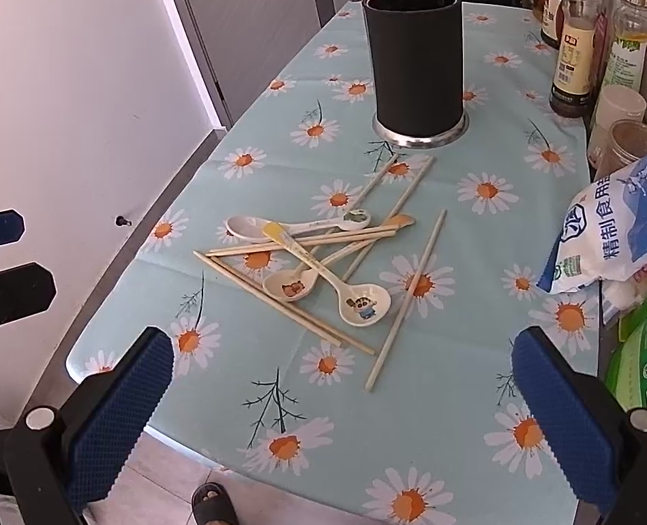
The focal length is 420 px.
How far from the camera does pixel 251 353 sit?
348 millimetres

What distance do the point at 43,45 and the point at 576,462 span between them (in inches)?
67.27

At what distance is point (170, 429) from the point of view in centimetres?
31.7

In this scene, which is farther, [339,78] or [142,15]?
[142,15]

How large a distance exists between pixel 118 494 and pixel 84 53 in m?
1.589

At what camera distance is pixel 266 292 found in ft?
1.251

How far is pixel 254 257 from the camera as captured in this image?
413 millimetres

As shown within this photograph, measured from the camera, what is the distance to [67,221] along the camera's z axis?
4.761ft

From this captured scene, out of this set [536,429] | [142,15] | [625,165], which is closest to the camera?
[536,429]

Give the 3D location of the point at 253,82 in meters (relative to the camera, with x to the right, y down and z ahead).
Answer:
(-0.335, -0.830, 1.809)

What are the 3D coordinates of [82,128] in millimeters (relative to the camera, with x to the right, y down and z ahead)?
(-964, -505, 1405)

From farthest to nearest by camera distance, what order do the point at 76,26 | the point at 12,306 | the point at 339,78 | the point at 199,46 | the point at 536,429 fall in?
the point at 199,46 → the point at 76,26 → the point at 339,78 → the point at 536,429 → the point at 12,306

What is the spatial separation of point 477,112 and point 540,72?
0.520 feet

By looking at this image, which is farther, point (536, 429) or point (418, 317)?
point (418, 317)

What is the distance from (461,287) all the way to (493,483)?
0.168 m

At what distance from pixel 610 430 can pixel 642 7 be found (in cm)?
42.7

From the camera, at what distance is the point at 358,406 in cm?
30.4

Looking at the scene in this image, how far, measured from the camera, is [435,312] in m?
0.338

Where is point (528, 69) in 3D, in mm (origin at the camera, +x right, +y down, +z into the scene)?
(306, -282, 524)

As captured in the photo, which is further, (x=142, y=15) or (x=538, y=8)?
(x=142, y=15)

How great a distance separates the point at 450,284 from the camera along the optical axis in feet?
1.149

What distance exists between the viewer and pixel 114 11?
1331 millimetres

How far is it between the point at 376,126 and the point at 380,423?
1.147 feet
